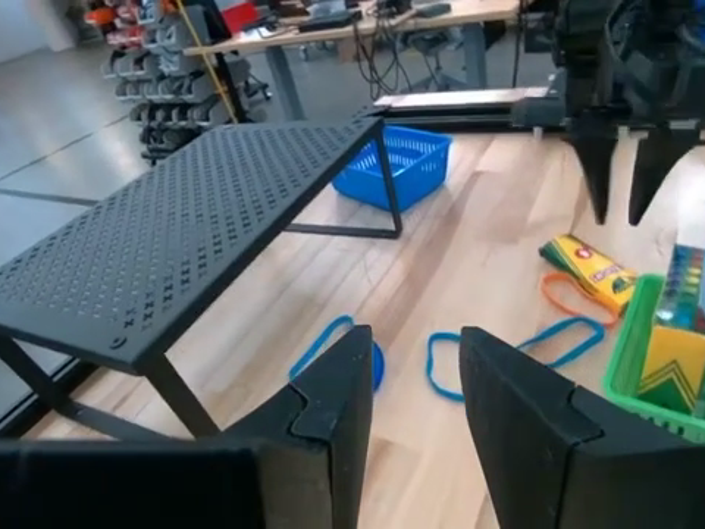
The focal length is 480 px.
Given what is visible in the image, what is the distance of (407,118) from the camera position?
2.580 feet

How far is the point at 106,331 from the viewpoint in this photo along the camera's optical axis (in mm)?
279

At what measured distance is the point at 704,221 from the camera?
1.407 ft

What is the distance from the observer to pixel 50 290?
0.34 meters

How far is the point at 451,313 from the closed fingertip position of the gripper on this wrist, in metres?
0.32

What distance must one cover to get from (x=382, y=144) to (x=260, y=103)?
3388mm

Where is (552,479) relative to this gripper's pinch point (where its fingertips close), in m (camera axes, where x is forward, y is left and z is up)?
(-0.047, -0.011, -0.009)

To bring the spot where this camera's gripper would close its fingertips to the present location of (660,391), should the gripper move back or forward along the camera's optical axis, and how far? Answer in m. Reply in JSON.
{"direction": "forward", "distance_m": 0.140}

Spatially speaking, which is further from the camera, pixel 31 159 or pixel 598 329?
pixel 31 159

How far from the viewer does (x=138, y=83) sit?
3.06m

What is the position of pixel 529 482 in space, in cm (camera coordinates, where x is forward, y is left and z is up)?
(6.9, -2.7, -3.3)

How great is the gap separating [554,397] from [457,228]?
46.3 centimetres

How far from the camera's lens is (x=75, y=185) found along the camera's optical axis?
3.46m

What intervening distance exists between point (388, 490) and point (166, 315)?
175 mm

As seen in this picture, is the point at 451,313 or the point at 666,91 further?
the point at 451,313

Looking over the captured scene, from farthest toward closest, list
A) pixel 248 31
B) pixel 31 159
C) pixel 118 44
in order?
pixel 31 159 > pixel 118 44 > pixel 248 31

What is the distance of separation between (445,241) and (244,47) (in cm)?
215.8

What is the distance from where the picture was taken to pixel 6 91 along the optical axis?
497.7cm

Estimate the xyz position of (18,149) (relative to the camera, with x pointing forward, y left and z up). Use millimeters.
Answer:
(4200, 2866, 990)

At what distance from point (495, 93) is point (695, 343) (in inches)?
26.14

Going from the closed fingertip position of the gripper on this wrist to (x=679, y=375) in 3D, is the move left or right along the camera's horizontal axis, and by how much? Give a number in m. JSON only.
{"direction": "right", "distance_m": 0.155}

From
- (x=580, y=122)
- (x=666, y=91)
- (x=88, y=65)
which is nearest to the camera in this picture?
(x=666, y=91)

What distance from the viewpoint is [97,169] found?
11.852 feet

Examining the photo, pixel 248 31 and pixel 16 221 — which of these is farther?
pixel 16 221

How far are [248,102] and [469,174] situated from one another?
3.06 metres

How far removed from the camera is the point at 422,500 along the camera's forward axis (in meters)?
0.29

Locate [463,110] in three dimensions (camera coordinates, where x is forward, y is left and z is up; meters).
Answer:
(0.749, -0.177, 0.244)
